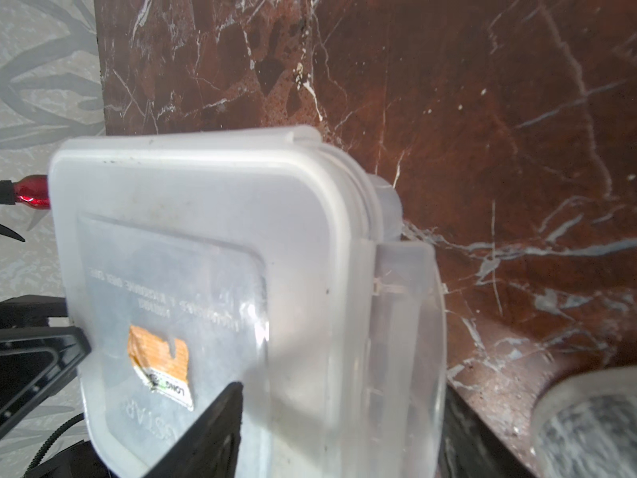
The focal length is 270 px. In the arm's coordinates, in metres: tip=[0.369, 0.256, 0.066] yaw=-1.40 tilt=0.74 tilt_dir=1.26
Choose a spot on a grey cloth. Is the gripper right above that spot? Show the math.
Grey cloth: at (630, 422)
Spot straight below the gripper: (337, 394)
Error right in the picture ≈ 0.076 m
Error up in the picture ≈ 0.002 m
Picture right, in the arm's axes = (cos(yaw), sin(yaw)) = (cos(-1.40), sin(-1.40)) = (0.170, -0.985)
Picture up, in the arm's axes = (-sin(yaw), cos(yaw)) = (0.985, 0.170)
Move = error right · picture right + error up · picture up = 0.076 · (0.170, -0.985) + 0.002 · (0.985, 0.170) = (0.015, -0.075) m
Goal = tip + move = (0.369, 0.256) + (0.015, -0.075) = (0.384, 0.181) m
Length of the move = √(0.015² + (-0.075)²) = 0.076 m
Lined up (within 0.02 m)? 0.076 ≥ 0.02, so no
